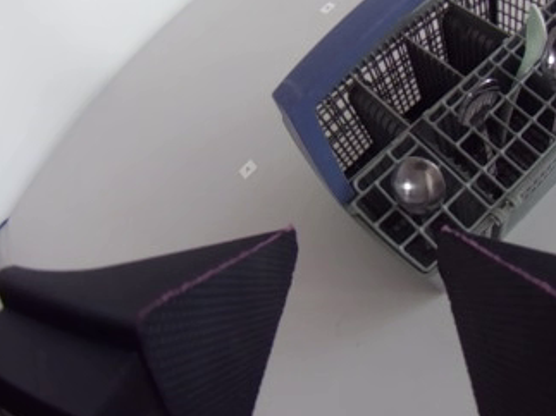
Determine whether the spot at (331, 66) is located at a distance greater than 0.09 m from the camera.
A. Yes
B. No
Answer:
A
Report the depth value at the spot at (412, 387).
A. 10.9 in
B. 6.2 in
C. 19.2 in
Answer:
A
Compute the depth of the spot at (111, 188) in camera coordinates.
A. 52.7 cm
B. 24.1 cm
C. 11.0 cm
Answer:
A
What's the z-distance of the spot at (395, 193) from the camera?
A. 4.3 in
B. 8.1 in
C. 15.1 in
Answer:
B
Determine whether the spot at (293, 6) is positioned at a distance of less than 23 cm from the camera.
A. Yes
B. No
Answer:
B
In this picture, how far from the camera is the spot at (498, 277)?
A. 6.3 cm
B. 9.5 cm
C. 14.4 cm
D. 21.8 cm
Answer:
A
